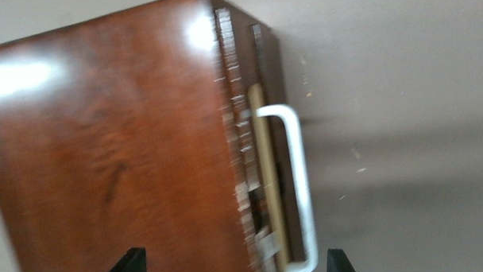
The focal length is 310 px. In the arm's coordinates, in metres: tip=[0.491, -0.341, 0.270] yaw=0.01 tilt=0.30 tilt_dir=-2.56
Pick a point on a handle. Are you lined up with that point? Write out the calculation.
Handle: at (297, 270)
Spot straight below the gripper: (278, 178)
Gap right in the picture ≈ 0.019 m
Gap up in the picture ≈ -0.091 m
Picture right, in the arm's axes = (cos(yaw), sin(yaw)) = (cos(0.01), sin(0.01)) = (1.000, 0.010)
Picture up, in the arm's axes = (-sin(yaw), cos(yaw)) = (-0.010, 1.000)
Move = gap right × picture right + gap up × picture up = 0.019 × (1.000, 0.010) + (-0.091) × (-0.010, 1.000) = (0.020, -0.091) m
Target = tip + move = (0.491, -0.341) + (0.020, -0.091) = (0.511, -0.432) m
Length of the move = √(0.020² + (-0.091)²) = 0.093 m
Lined up (within 0.02 m)? 0.093 ≥ 0.02, so no
